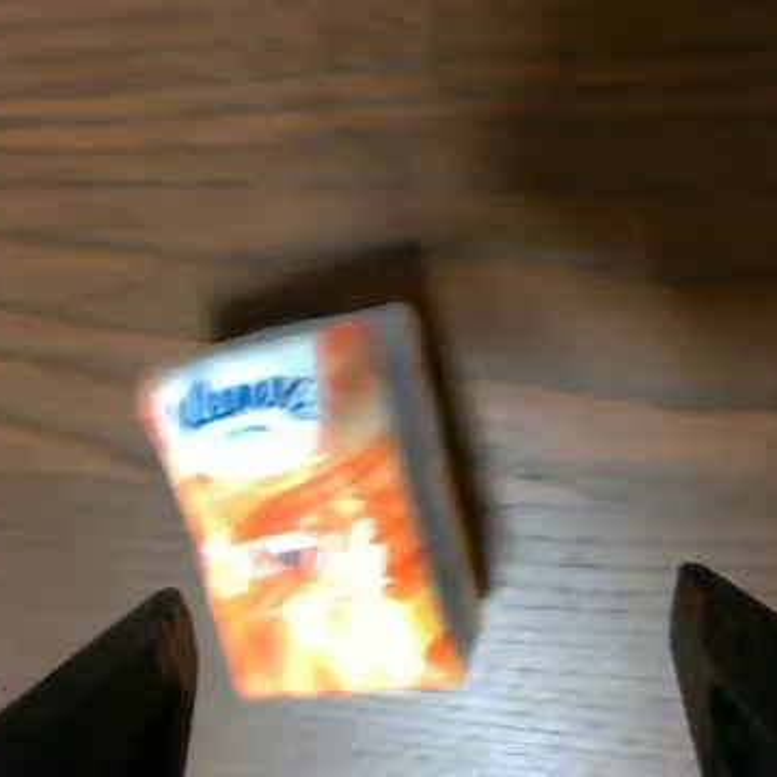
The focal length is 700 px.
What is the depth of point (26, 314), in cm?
16.9
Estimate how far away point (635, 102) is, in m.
0.13
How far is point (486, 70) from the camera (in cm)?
13.4
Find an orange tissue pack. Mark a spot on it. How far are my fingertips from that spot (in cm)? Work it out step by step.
Where the fingertips would meet: at (413, 643), depth: about 9.5 cm
Orange tissue pack: at (314, 508), depth: about 12.9 cm
Forward = object depth - fingertip depth = 12.9 - 9.5 = 3.4 cm
Right of the fingertips: about -1.8 cm
Down from the fingertips: about -1.2 cm
Total distance = sqrt(forward^2 + right^2 + down^2) = sqrt(3.4^2 + (-1.8)^2 + (-1.2)^2) = 4.0 cm
